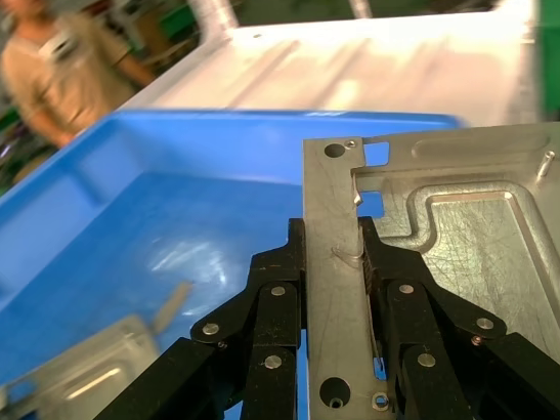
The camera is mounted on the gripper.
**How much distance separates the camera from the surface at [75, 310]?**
40cm

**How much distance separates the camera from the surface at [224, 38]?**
72cm

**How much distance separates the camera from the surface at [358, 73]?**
54cm

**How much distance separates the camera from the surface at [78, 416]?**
32cm

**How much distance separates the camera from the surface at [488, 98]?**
41cm

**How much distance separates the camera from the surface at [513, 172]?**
20cm

